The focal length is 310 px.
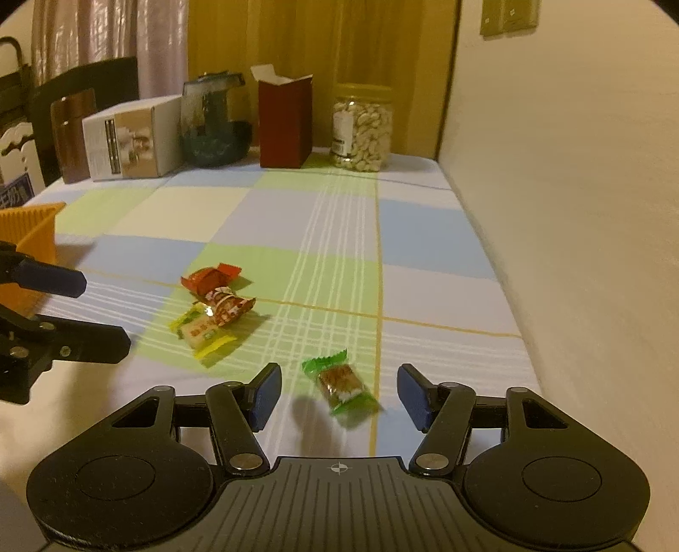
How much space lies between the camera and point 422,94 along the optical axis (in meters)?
0.487

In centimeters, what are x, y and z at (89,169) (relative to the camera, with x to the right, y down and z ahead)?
(-49.1, -24.7, 44.8)

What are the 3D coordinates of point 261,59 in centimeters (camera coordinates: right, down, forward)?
(-14.3, -43.6, 46.1)

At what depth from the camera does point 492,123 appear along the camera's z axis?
0.311 metres

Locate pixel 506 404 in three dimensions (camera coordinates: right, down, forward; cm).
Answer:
(4.8, 3.2, 7.8)

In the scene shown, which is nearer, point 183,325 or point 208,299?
point 183,325

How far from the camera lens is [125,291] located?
24.2 centimetres

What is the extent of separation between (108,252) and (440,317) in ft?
1.152

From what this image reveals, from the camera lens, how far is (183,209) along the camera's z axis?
14.36 inches

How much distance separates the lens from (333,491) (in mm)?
49

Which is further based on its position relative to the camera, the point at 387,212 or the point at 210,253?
the point at 387,212

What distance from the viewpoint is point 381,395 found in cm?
18.4

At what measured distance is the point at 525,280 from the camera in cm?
24.0

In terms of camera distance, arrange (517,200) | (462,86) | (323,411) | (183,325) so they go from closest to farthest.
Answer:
(323,411), (183,325), (517,200), (462,86)

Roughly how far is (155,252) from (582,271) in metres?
0.375

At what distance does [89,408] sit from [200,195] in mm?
329

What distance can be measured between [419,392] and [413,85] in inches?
22.39

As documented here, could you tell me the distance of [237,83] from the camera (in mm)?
417

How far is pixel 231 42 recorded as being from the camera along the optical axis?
1.429ft

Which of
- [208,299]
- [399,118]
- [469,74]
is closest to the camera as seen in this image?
[208,299]

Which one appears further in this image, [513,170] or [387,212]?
[387,212]

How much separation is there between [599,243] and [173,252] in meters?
0.360

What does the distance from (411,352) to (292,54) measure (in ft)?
1.810
